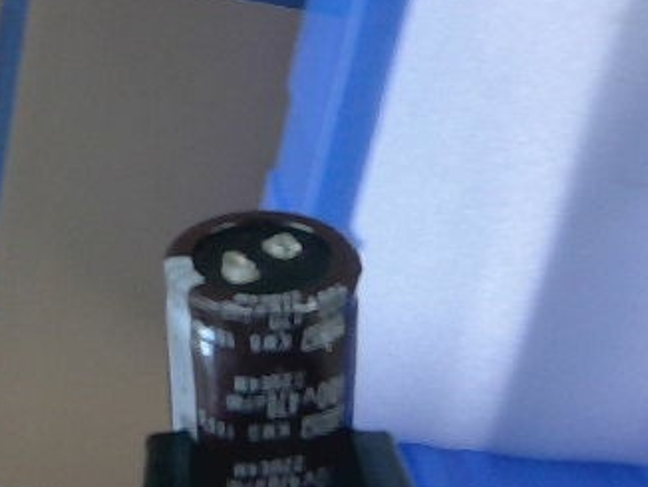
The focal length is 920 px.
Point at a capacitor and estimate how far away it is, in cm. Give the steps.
Position in the image: (263, 283)
Opposite edges: (171, 387), (350, 387)
Size in pixels = 350 - 171 = 179 px
Physical size ≈ 2.8 cm
Depth = focal length * physical size / size in pixels = 920 * 2.8 / 179 = 14.4 cm
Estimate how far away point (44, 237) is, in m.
0.368
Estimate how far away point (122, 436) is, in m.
0.400
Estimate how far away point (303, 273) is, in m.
0.141
